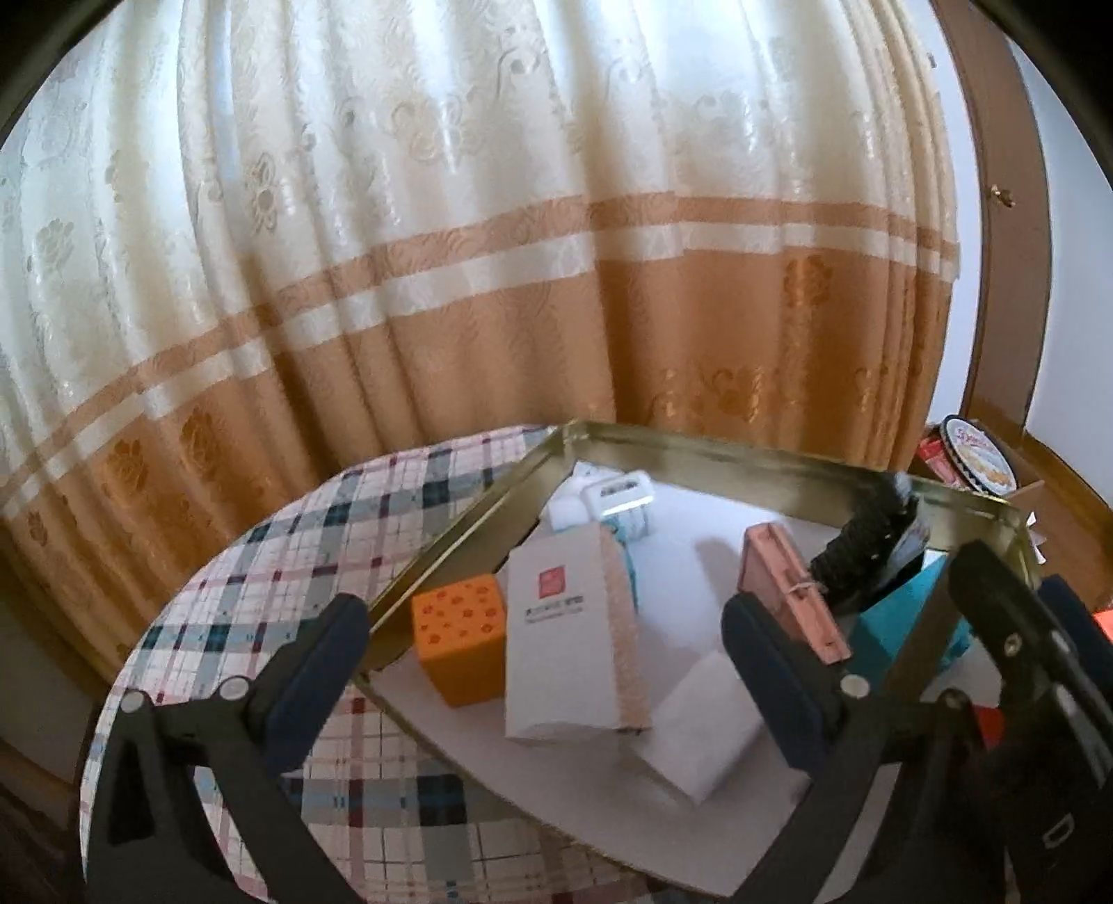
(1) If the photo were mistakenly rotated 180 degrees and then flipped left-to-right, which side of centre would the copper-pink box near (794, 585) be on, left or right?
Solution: right
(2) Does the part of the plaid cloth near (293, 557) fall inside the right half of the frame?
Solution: no
